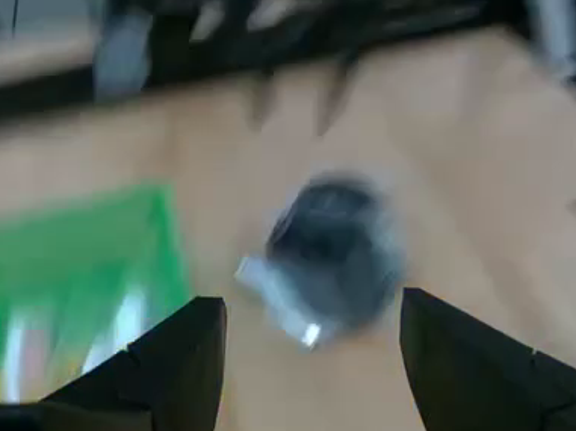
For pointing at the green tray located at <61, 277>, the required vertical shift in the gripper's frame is down.
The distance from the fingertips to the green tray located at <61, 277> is 292 mm.
